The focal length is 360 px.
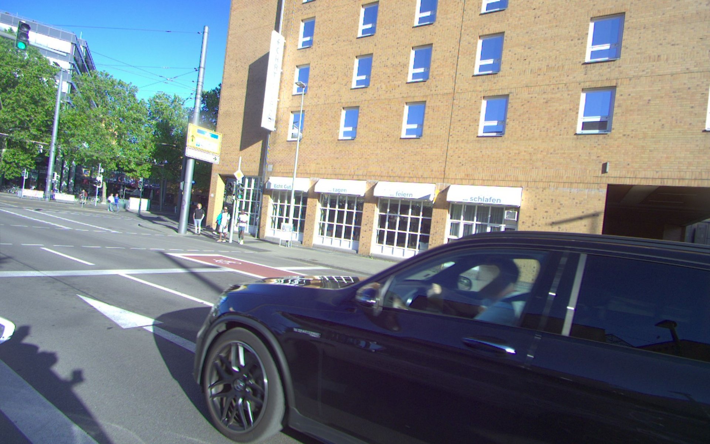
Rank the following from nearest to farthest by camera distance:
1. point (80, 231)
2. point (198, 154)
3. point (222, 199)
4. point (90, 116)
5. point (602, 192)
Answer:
point (602, 192) → point (80, 231) → point (198, 154) → point (222, 199) → point (90, 116)

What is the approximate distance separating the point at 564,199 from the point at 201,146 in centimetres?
1904

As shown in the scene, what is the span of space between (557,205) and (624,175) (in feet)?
8.01

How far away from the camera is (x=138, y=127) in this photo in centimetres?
5879

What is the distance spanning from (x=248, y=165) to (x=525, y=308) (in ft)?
77.3

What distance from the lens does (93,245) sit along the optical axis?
38.2ft

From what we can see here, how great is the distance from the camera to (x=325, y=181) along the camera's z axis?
20774 mm

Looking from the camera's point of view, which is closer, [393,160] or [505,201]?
[505,201]

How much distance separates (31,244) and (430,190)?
14.7m

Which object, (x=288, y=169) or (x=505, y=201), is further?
(x=288, y=169)

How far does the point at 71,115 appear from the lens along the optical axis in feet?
178

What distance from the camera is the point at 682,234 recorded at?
2582 centimetres

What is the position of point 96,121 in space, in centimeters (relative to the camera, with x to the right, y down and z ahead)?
(-4184, -1716, 5868)

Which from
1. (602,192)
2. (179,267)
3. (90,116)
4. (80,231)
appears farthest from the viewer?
(90,116)

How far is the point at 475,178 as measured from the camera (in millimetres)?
16581

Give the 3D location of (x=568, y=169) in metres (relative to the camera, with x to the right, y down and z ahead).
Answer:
(8.54, -2.43, 14.74)

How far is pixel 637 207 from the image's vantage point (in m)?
19.6

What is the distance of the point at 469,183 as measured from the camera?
16.7m

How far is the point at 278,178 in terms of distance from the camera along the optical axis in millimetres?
22761

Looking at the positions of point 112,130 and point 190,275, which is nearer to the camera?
point 190,275

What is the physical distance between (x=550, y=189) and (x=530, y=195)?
782mm

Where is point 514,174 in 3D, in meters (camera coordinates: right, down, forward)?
(6.81, -2.38, 15.74)

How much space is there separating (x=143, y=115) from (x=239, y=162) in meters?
47.7
